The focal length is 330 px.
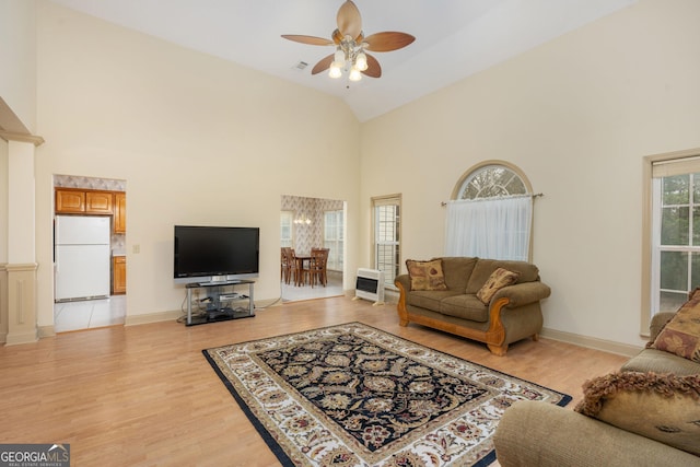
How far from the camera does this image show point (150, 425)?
2.24 metres

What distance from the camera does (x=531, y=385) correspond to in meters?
2.85

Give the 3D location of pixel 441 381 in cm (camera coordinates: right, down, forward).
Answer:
(82, 133, 294)

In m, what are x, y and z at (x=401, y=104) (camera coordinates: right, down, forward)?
(0.97, -2.42, 6.14)

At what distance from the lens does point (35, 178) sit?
4.07 m

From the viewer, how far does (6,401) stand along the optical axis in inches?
99.9

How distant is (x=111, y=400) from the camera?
2568 millimetres

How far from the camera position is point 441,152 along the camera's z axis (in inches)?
216

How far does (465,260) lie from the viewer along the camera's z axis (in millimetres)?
4777

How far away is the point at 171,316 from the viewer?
4.96 m

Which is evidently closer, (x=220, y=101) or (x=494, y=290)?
(x=494, y=290)

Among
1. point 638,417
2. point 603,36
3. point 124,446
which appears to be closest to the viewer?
point 638,417

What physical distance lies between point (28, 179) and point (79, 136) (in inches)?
31.4

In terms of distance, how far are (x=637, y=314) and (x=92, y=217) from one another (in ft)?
28.7

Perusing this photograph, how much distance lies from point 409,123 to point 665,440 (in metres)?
5.73

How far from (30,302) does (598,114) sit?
7016mm

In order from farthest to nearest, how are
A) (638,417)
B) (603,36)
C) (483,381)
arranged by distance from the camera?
(603,36) > (483,381) > (638,417)

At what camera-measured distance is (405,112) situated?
611cm

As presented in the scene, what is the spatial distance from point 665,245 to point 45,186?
721 cm

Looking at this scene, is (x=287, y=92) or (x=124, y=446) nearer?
(x=124, y=446)

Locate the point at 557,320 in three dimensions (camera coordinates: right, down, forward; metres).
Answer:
(2.60, 1.10, 4.10)

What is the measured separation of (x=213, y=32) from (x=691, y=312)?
599 centimetres

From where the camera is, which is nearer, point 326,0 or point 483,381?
point 483,381
